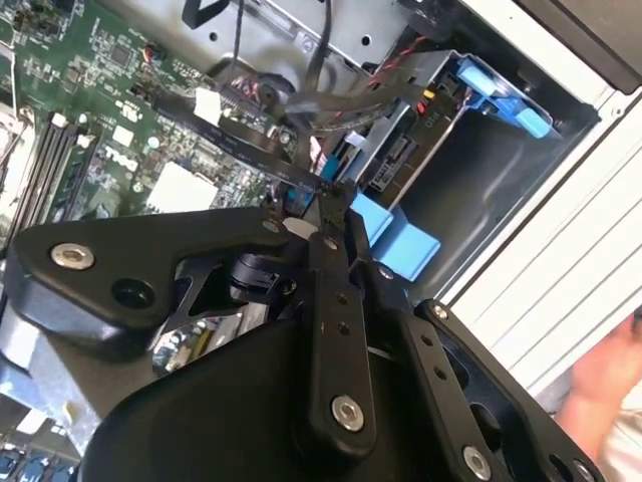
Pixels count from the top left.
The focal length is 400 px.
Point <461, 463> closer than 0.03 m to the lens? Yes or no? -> no
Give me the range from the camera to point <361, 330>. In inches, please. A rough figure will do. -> Estimated at 3 in.
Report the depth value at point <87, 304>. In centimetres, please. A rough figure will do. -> That's 6 cm.
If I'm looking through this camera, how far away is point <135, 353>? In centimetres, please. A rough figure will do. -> I'd say 7 cm.
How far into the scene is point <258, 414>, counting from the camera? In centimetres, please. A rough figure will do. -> The depth is 7 cm.
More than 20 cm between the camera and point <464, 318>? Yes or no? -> yes
